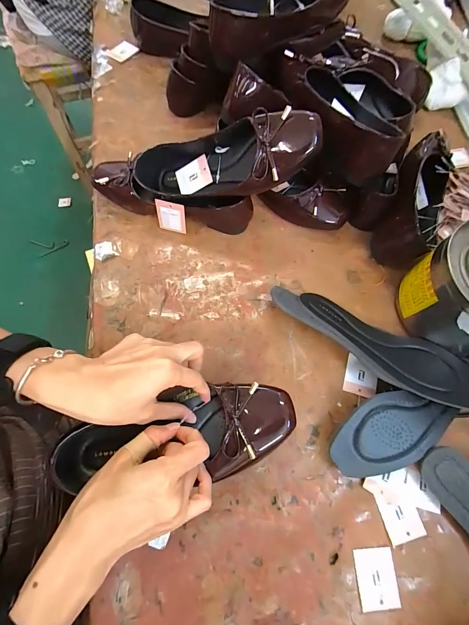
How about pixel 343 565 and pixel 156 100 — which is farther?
pixel 156 100

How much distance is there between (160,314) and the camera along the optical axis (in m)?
0.400

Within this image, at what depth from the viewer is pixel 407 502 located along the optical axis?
0.335m

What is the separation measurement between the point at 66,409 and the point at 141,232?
27.4 cm

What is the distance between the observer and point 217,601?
0.297m

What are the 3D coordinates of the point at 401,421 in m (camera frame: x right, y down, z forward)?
(0.187, 0.122, 0.339)

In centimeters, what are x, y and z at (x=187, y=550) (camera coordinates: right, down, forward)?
(-4.8, 24.5, 31.3)

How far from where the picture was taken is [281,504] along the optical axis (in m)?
0.328

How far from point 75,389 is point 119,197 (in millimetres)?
292

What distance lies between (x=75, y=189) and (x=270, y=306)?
1.251m

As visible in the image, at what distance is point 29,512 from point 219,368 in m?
0.228

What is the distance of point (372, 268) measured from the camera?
0.436 meters

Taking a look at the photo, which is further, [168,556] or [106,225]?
[106,225]

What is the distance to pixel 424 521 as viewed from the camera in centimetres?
33.0

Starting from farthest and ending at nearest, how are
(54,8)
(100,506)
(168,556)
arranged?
(54,8) → (168,556) → (100,506)

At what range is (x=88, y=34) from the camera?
0.756 meters

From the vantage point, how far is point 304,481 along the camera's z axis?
0.340 metres

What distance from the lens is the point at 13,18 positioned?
835 millimetres

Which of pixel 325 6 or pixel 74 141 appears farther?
pixel 74 141

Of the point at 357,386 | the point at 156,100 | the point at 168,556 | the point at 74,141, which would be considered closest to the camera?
the point at 168,556

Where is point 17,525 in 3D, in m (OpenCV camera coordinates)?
(-0.192, 0.189, 0.269)

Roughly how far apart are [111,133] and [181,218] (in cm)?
22.5

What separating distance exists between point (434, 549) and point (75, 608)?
0.343m
